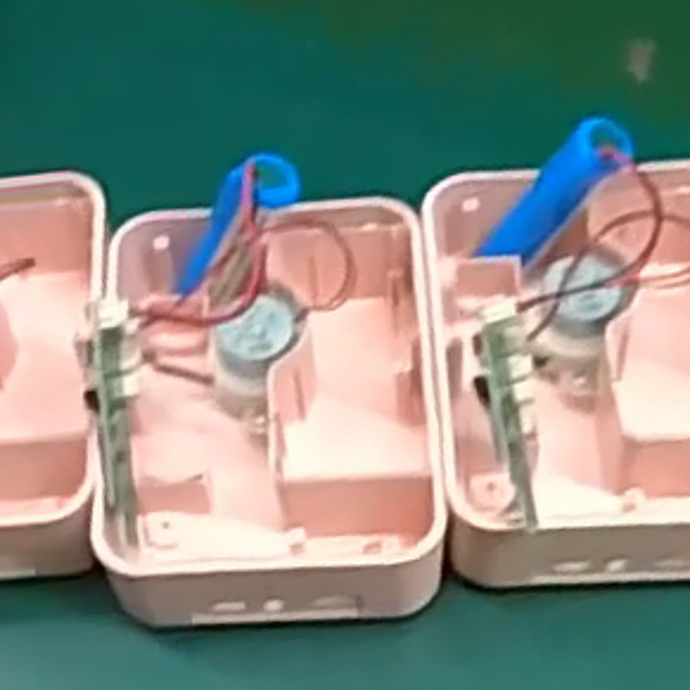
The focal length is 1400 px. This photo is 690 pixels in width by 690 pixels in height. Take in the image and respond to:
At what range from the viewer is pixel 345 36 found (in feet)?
2.294

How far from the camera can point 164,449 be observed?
0.435 metres

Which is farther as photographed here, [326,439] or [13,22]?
[13,22]

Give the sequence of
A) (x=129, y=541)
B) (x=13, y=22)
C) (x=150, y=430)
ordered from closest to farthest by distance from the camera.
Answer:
(x=129, y=541) < (x=150, y=430) < (x=13, y=22)

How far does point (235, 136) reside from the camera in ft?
1.959

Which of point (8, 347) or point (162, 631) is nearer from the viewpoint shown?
point (162, 631)

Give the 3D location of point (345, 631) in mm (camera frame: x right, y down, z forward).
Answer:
(0, 86, 418)

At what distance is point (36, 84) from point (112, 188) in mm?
53

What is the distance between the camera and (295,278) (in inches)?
17.75

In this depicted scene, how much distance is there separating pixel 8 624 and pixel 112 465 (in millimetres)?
66

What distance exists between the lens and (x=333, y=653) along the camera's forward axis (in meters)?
0.418

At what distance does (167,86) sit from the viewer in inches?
23.34

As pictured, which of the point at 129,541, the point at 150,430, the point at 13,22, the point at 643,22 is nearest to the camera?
the point at 129,541

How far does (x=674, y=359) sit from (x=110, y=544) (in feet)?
0.630

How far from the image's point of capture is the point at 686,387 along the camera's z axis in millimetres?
454

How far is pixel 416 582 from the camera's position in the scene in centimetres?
40.0

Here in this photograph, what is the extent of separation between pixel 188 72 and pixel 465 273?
0.197m

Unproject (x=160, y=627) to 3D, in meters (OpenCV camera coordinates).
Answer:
(-0.055, 0.084, 0.411)

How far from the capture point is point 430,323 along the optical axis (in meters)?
0.425

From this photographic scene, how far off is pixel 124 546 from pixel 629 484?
149mm

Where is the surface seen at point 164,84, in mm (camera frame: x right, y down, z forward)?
(-76, -110, 593)

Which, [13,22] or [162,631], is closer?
[162,631]

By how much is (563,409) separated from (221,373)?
10.7 centimetres
